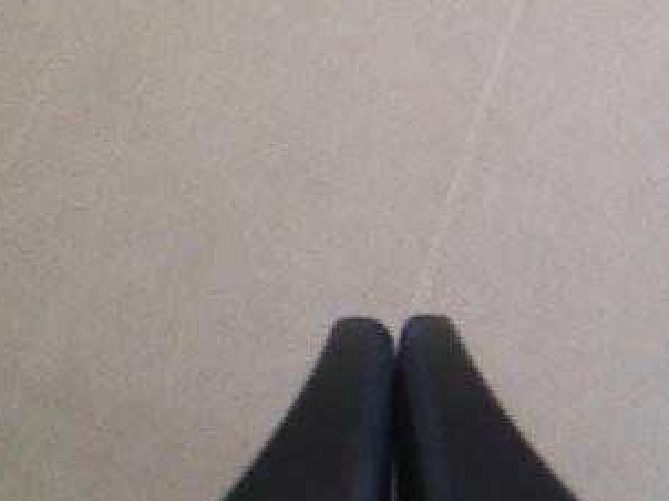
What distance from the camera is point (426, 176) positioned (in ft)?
0.984

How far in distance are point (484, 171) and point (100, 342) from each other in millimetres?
112

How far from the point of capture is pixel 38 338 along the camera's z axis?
0.978 feet

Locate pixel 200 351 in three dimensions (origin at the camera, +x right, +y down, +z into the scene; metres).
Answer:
(-0.035, 0.026, 0.296)

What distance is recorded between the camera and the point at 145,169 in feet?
0.997

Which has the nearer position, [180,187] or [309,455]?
[309,455]

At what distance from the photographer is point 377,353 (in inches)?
4.34

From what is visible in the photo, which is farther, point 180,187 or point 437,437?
point 180,187

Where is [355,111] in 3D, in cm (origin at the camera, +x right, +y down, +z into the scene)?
(0.6, -3.9, 30.3)

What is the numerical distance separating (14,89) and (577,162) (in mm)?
159

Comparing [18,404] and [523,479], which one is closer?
[523,479]

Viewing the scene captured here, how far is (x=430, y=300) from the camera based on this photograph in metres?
0.295

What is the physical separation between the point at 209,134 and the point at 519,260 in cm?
9.2

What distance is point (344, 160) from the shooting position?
0.302m

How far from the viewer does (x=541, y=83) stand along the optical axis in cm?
30.3

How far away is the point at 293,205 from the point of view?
301 mm

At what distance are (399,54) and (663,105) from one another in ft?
0.246

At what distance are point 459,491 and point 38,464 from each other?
226mm

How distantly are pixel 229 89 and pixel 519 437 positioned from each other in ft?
0.734

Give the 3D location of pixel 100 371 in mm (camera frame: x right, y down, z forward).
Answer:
(-61, 31, 296)

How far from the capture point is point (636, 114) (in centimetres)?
30.0
